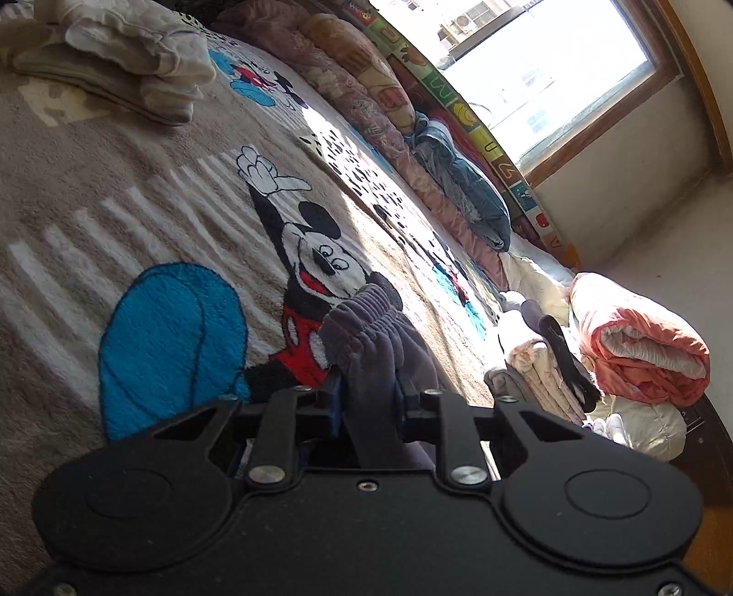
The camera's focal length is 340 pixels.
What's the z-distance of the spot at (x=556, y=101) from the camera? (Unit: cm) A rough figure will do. The depth is 140 centimetres.
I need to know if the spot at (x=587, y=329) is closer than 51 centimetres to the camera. no
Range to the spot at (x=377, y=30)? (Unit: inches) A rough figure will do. It's 46 inches away.
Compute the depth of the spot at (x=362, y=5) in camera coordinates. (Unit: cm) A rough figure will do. I'd estimate 110 centimetres.
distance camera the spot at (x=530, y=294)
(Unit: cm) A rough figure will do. It's about 127 centimetres away.
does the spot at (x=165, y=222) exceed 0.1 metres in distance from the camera yes
